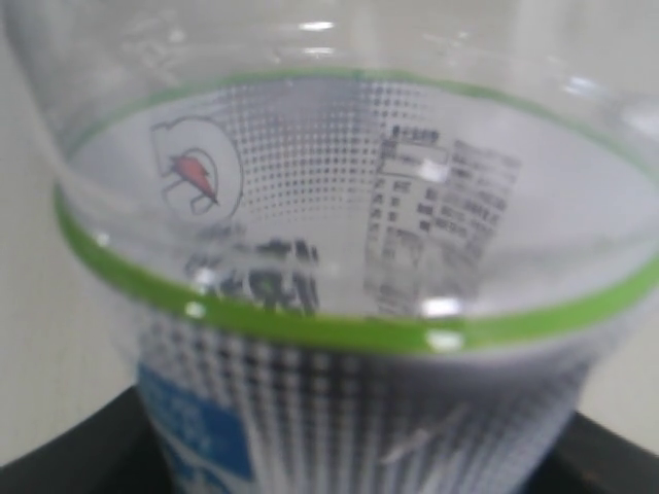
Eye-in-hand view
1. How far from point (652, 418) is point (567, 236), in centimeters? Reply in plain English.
Taking depth into account, point (567, 236) and point (652, 418) are 8.1 cm apart.
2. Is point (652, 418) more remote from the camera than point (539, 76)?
No.
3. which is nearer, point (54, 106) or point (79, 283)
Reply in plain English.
Of point (54, 106) and point (79, 283), the camera is closer to point (79, 283).
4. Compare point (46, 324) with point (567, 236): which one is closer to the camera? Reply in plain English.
Weighing point (46, 324) against point (567, 236) for camera distance, the nearer is point (46, 324).
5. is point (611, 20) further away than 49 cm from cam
No.
